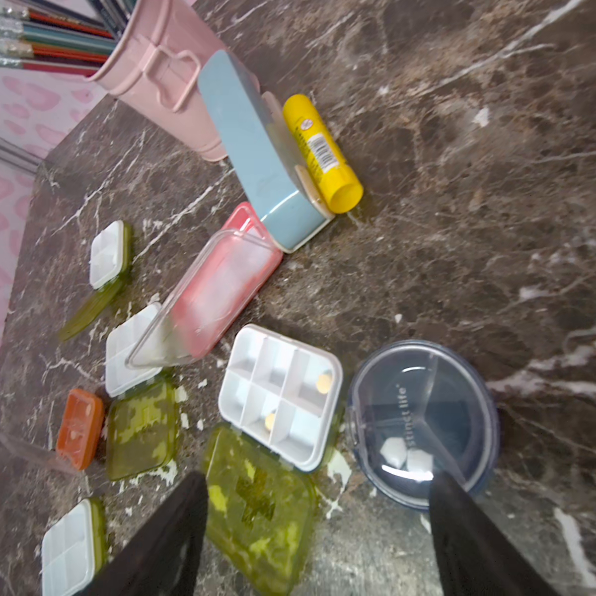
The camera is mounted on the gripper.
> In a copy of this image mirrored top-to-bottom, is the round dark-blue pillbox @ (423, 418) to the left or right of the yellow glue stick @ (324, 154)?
Right
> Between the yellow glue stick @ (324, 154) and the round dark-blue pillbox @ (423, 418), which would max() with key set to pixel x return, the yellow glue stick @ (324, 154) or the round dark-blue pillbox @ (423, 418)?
The round dark-blue pillbox
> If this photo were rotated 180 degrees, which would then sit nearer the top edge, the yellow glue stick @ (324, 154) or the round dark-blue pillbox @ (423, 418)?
The round dark-blue pillbox
